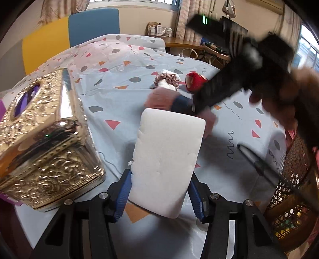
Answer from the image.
1. Which is nearer to the camera, would you say: pixel (251,193) or the white foam sponge at (169,157)?
white foam sponge at (169,157)
2. Estimate depth: pixel (148,207). I need it in mm. A rough figure will do. Leave out the unit.
104
3. How far is pixel (82,172) from pixel (82,94), in mm? A rough figure will do. Leave out the unit.
229
4. Could you estimate how far pixel (76,75) is from the camera, in mm? A rough figure will do. Leave out the unit.
340
5. Tell me the distance from the viewpoint to pixel (82,172). I need it in mm. A rough figure will do. Leave out the unit.
94
6. Tell me how far into the scene pixel (131,194) sits, measured from the camera. I need it in mm. A rough figure will do. Leave out the unit.
109
7. From where this photo was taken, how far away is pixel (157,120), in mm? A rough figure will do. Leave out the unit.
111
8. Camera distance of pixel (82,94), in mm? A rough figure will do. Leave out the unit.
246
